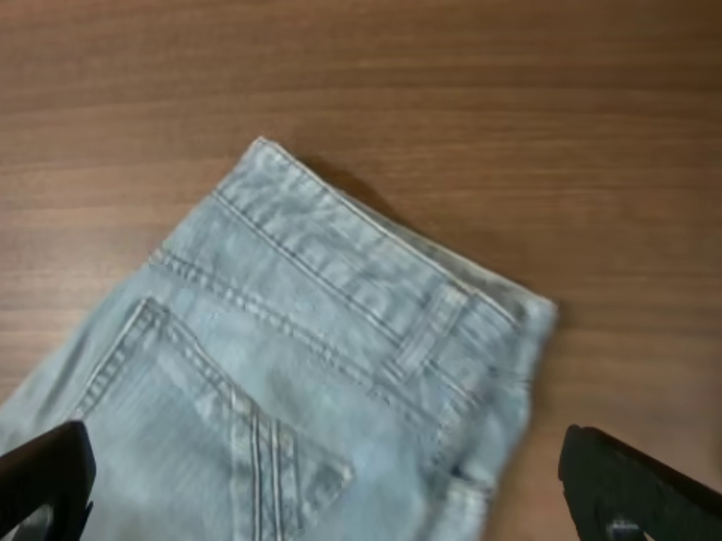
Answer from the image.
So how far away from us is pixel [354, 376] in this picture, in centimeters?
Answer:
21.8 centimeters.
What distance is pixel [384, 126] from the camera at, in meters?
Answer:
0.272 meters.
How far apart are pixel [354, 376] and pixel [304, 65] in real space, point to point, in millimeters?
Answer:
185 millimeters.
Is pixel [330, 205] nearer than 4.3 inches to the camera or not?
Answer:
No.
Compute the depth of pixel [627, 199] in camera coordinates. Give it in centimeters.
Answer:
24.5 centimeters.
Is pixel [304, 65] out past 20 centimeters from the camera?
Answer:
Yes.
